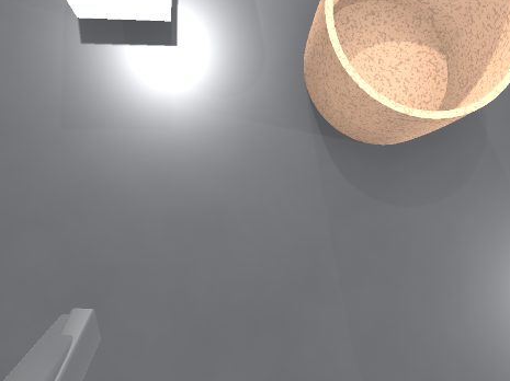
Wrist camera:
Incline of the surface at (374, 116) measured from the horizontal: 89°
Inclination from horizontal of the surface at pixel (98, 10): 90°
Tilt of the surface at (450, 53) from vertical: 6°
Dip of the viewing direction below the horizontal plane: 82°
